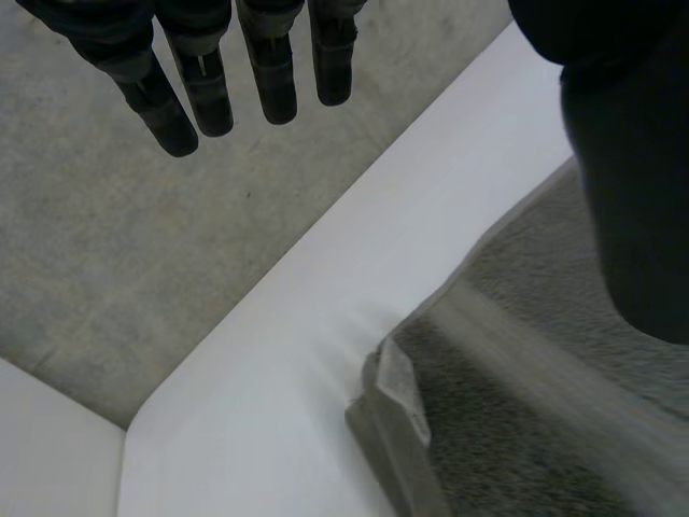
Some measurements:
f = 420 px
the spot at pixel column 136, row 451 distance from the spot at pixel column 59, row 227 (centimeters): 28.9
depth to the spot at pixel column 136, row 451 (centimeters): 50.1
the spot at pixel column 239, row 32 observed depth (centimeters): 55.3
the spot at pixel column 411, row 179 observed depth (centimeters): 53.0
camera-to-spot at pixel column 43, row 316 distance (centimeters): 52.9
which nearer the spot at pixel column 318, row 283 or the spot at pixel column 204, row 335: spot at pixel column 318, row 283
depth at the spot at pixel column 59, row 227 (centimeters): 51.8
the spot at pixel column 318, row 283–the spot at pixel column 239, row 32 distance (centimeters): 35.0
